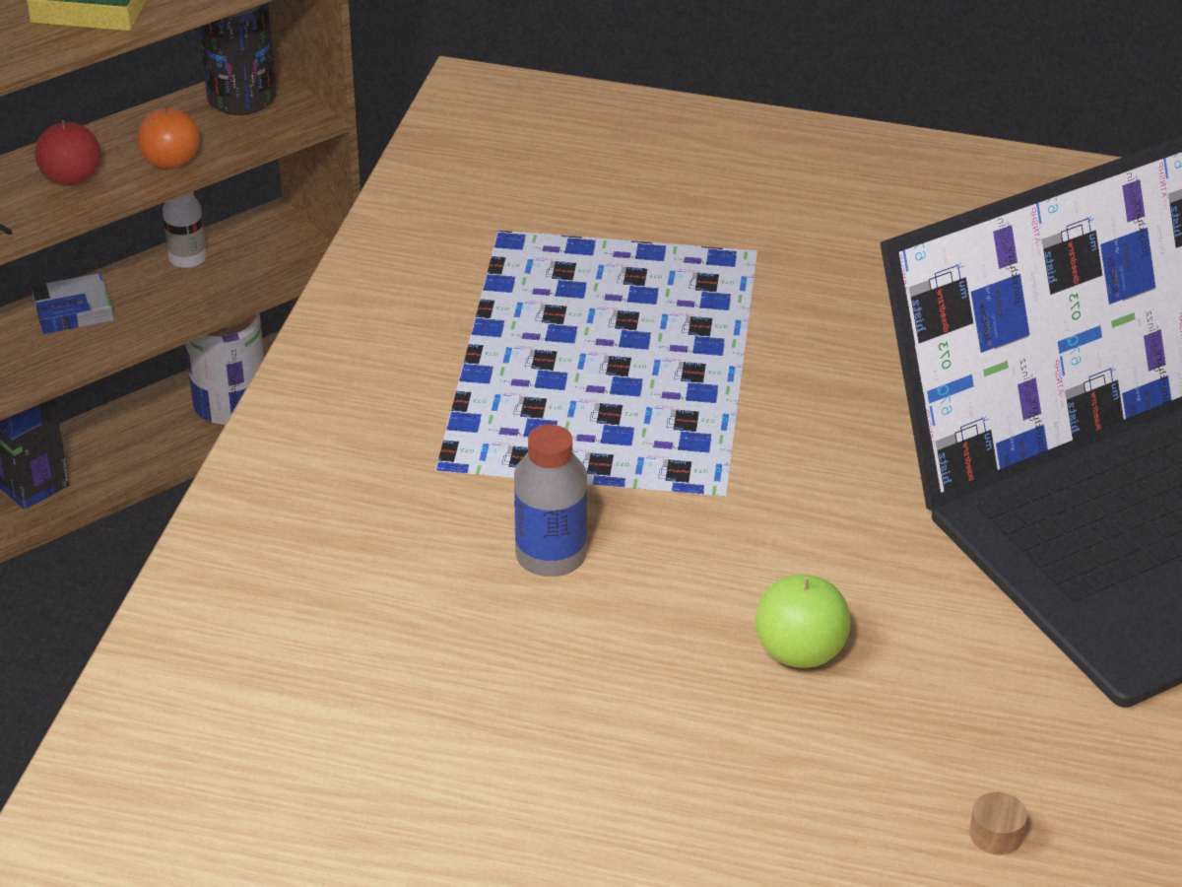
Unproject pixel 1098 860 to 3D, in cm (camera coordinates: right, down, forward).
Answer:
(31.1, 25.6, 155.3)

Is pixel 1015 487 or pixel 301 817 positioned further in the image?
pixel 1015 487

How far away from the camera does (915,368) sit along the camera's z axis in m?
1.748

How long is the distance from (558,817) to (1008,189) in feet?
2.538

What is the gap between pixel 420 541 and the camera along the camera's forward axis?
5.798 feet

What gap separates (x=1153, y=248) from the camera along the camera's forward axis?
182.2cm

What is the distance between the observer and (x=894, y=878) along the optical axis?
1542mm

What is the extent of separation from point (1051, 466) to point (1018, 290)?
13.3 cm

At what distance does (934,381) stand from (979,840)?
350 millimetres

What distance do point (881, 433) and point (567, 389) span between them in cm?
23.5

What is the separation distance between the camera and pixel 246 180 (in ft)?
11.073

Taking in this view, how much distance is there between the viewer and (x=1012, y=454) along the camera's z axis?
1.800 m

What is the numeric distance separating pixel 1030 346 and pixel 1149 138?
1.771 m

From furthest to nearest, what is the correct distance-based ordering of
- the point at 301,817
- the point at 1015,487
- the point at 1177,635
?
the point at 1015,487, the point at 1177,635, the point at 301,817

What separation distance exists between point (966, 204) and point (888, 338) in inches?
7.68

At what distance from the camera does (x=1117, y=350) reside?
182.5 cm

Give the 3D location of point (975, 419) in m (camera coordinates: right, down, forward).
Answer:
(0.270, -0.017, 1.779)

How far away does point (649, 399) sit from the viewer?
188.6 centimetres

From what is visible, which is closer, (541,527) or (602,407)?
(541,527)

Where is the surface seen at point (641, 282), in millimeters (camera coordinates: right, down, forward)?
(40, -127, 1996)

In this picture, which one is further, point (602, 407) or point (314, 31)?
point (314, 31)

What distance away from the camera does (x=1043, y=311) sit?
178.8 centimetres

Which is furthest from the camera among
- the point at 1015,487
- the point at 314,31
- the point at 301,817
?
the point at 314,31
